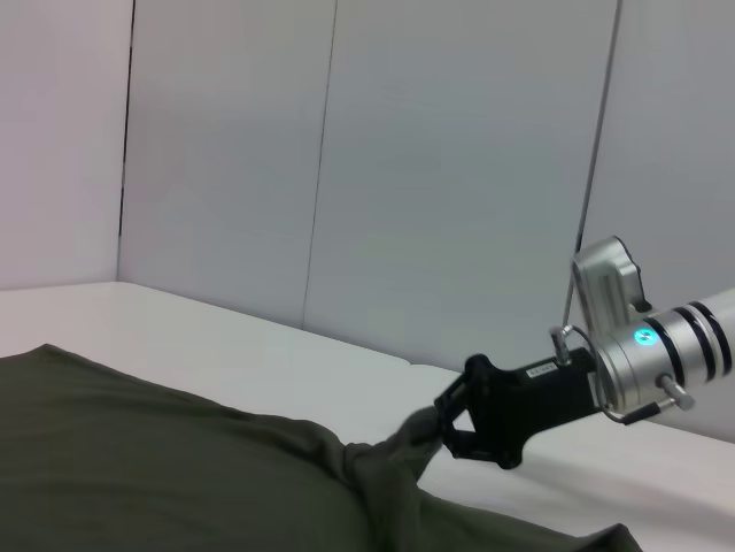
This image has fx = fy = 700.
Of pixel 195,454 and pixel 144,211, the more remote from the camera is pixel 144,211.
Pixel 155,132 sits 114.0 cm from the camera.
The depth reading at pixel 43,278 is 109.2 cm.
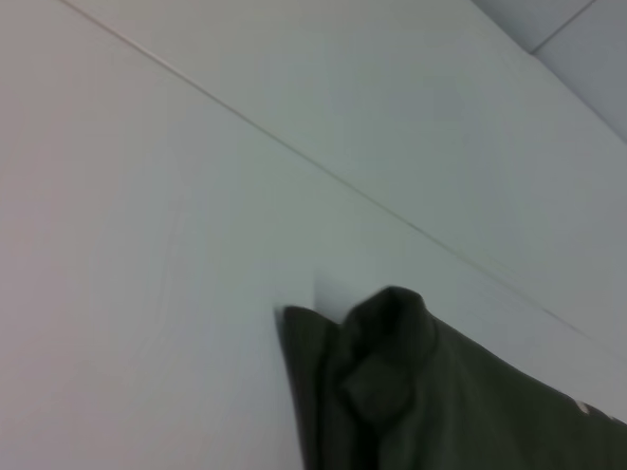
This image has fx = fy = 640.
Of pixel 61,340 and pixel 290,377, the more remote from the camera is pixel 290,377.
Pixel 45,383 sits 19.4 cm from the camera.
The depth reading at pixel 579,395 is 43.7 cm.
